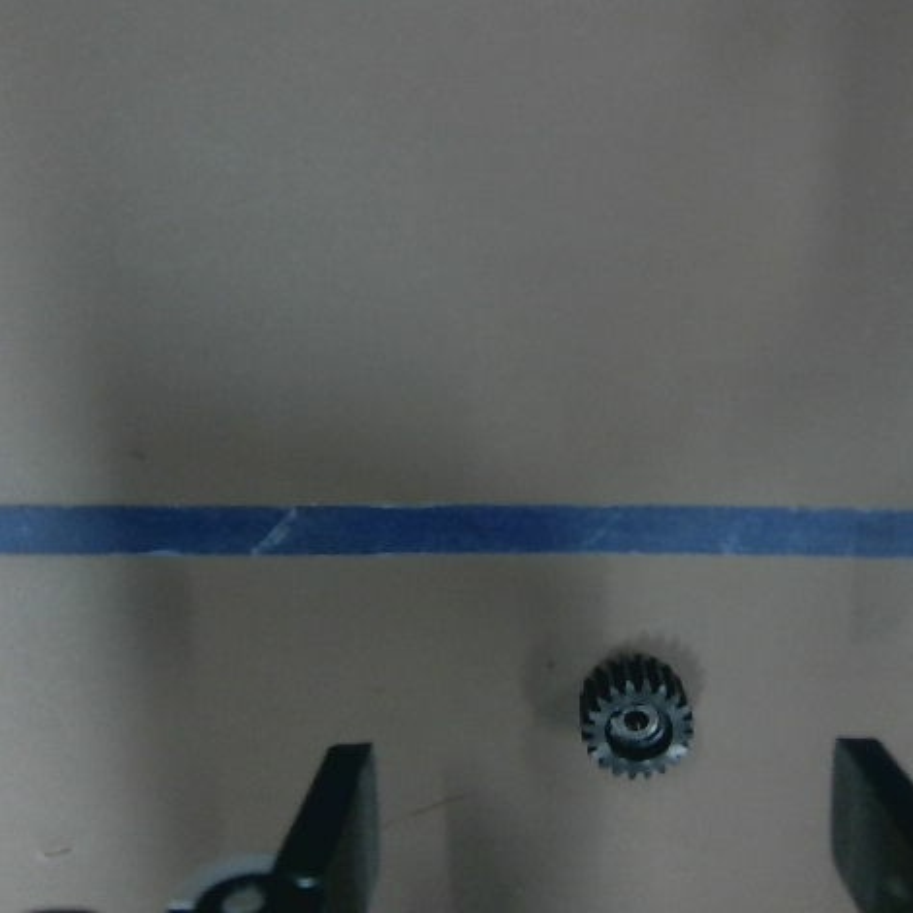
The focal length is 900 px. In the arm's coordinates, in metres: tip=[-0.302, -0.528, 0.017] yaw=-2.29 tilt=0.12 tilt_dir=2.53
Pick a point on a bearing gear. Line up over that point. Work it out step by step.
Bearing gear: pixel (634, 704)
Spot straight below the gripper: (594, 732)
Error right in the picture ≈ 0.008 m
Error up in the picture ≈ 0.006 m
Picture right, in the arm's axes = (cos(yaw), sin(yaw)) = (cos(-2.29), sin(-2.29)) = (-0.659, -0.752)
Picture up, in the arm's axes = (-sin(yaw), cos(yaw)) = (0.752, -0.659)
Move = error right · picture right + error up · picture up = 0.008 · (-0.659, -0.752) + 0.006 · (0.752, -0.659) = (-0.001, -0.010) m
Goal = tip + move = (-0.302, -0.528) + (-0.001, -0.010) = (-0.303, -0.538) m
Distance to move = √((-0.001)² + (-0.010)²) = 0.010 m
Lined up before moving (within 0.02 m)? 0.010 < 0.02, so yes
